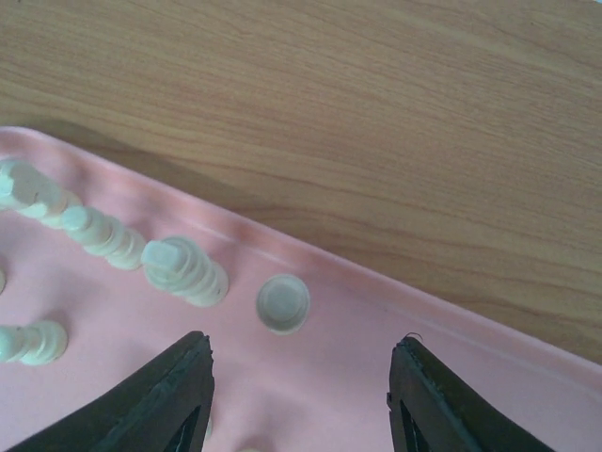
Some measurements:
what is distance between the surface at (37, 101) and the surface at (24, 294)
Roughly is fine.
4 inches
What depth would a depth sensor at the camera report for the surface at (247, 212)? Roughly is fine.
6 inches
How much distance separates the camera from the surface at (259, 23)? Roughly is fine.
7 inches
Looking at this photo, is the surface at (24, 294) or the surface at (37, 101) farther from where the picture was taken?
the surface at (37, 101)
